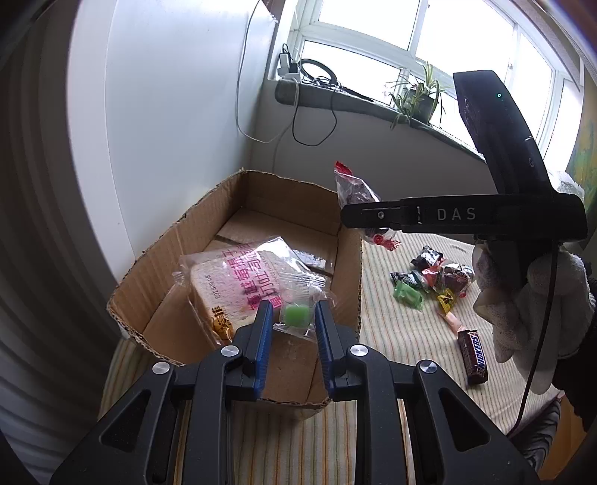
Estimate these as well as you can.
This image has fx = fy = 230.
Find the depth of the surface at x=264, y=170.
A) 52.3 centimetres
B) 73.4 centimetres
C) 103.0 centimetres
B) 73.4 centimetres
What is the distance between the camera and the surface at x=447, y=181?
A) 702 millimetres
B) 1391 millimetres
A) 702 millimetres
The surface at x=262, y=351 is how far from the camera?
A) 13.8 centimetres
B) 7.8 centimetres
B) 7.8 centimetres
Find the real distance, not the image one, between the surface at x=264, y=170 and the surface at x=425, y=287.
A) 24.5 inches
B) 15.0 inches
A) 24.5 inches
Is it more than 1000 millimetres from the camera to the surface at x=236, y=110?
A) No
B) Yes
A) No
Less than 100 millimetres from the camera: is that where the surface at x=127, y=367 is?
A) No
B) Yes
A) No
